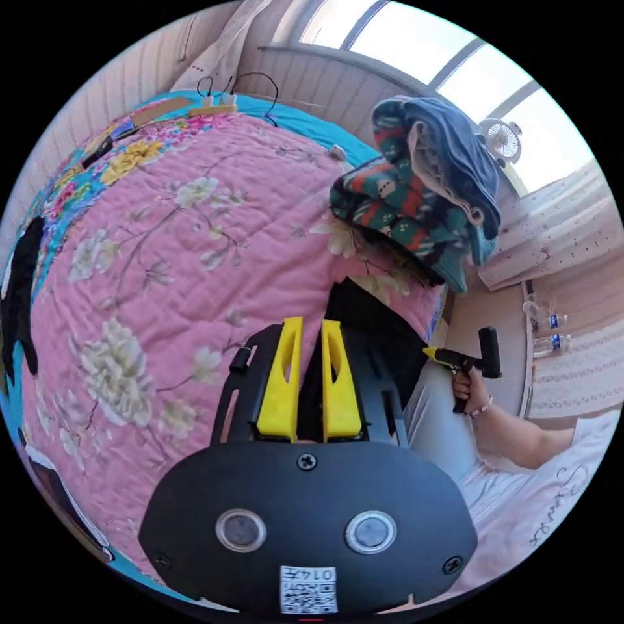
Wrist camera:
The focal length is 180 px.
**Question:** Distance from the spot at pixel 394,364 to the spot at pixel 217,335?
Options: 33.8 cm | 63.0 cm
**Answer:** 33.8 cm

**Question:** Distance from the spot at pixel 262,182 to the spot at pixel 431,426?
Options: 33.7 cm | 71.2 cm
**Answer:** 71.2 cm

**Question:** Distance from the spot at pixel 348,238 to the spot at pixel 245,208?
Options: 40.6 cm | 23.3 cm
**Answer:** 23.3 cm

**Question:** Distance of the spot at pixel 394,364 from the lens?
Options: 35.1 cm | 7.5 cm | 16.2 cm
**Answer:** 35.1 cm

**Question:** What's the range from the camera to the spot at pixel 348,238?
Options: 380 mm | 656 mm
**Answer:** 380 mm

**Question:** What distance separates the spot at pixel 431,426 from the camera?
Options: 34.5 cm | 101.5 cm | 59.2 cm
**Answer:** 34.5 cm

